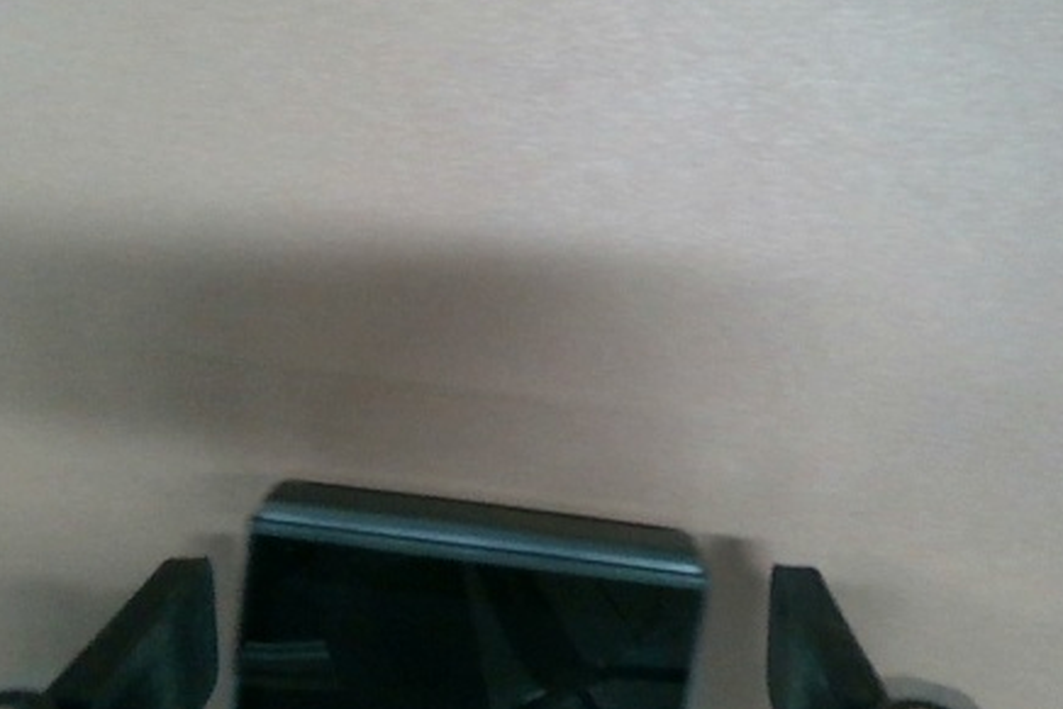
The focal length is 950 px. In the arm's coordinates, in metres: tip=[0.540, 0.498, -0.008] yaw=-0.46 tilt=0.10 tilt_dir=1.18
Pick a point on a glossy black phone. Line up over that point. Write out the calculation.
Glossy black phone: at (469, 668)
Spot straight below the gripper: (500, 585)
Error right in the picture ≈ -0.004 m
Error up in the picture ≈ -0.008 m
Picture right, in the arm's axes = (cos(yaw), sin(yaw)) = (cos(-0.46), sin(-0.46)) = (0.896, -0.444)
Picture up, in the arm's axes = (-sin(yaw), cos(yaw)) = (0.444, 0.896)
Move = error right × picture right + error up × picture up = -0.004 × (0.896, -0.444) + (-0.008) × (0.444, 0.896) = (-0.007, -0.005) m
Goal = tip + move = (0.540, 0.498) + (-0.007, -0.005) = (0.533, 0.493) m
Distance to move = √((-0.007)² + (-0.005)²) = 0.009 m
Already lined up (within 0.02 m)? 0.009 < 0.02, so yes
